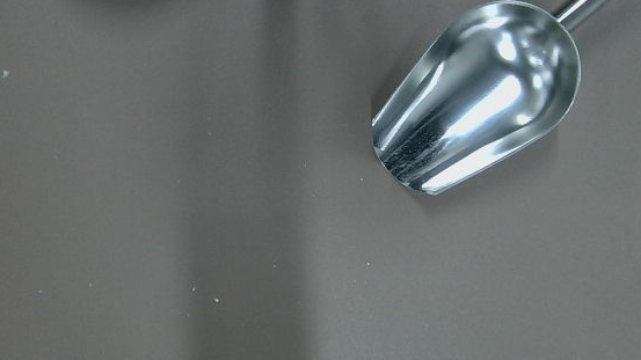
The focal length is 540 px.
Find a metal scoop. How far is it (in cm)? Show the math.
Pixel: (493, 85)
Endpoints: (507, 1), (568, 109)
Apparent size = √((568 - 507)² + (109 - 1)²) = 124 px
Actual size ≈ 8.2 cm
Depth = focal length · actual size / apparent size = 540 · 8.2 / 124 = 35.7 cm
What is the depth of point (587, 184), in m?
0.389
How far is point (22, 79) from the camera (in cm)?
42.8
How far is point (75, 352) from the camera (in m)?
0.416
